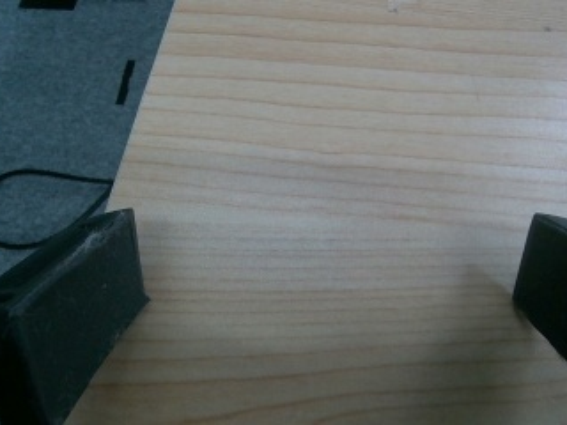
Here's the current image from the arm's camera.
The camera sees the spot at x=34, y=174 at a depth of 34 in.
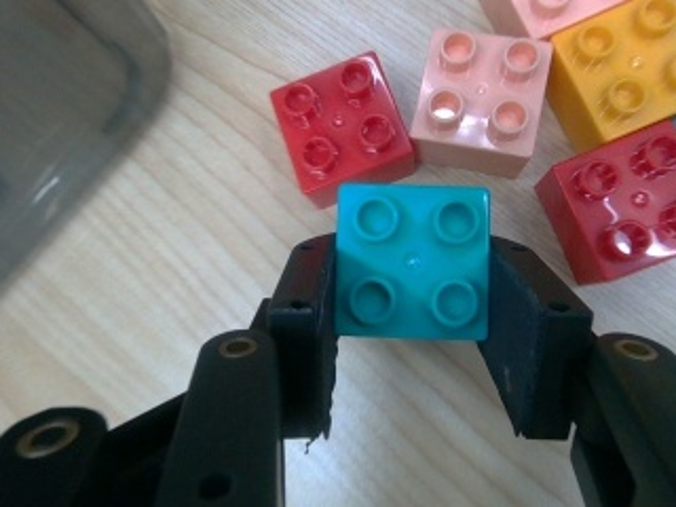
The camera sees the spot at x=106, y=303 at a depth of 6 in.
